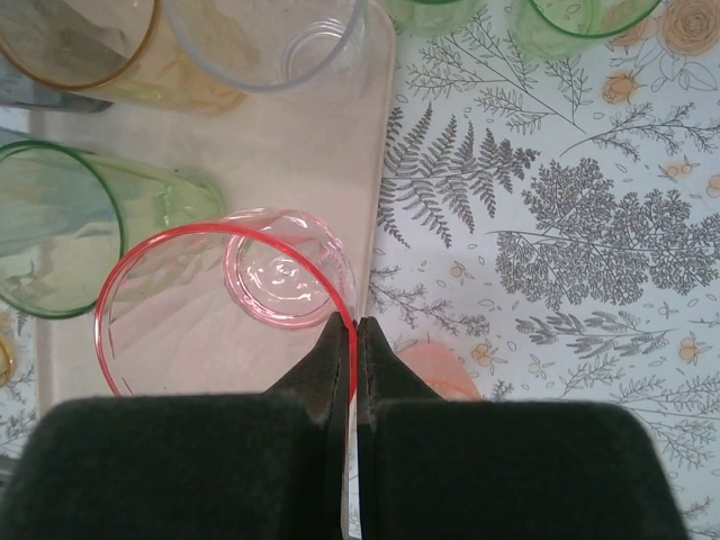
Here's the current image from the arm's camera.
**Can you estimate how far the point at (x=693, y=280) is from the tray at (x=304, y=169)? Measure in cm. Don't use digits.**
twenty-nine centimetres

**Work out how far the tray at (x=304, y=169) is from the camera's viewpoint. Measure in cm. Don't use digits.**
thirty-two centimetres

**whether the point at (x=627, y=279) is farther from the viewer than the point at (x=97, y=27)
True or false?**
true

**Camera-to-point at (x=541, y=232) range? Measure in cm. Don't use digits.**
thirty-one centimetres

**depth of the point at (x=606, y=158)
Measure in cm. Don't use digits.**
thirty centimetres

